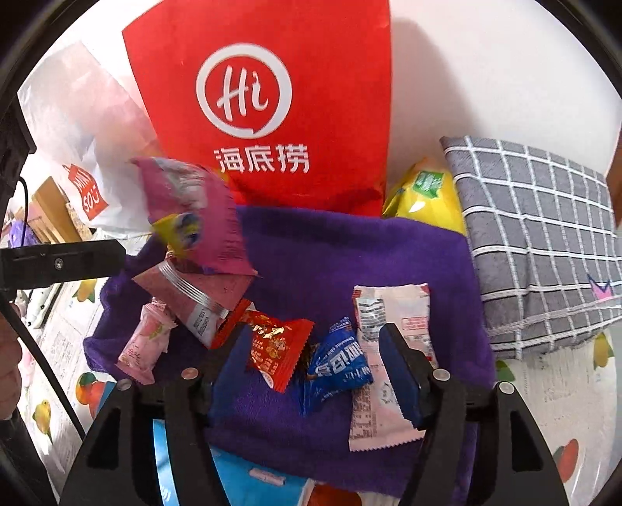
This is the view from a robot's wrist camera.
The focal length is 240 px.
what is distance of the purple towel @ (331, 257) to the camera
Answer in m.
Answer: 0.226
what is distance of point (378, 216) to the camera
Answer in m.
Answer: 0.221
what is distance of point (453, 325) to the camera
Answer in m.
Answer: 0.155
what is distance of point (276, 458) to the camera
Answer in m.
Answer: 0.121
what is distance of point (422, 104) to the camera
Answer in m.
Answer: 0.222
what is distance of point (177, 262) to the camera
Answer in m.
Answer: 0.168
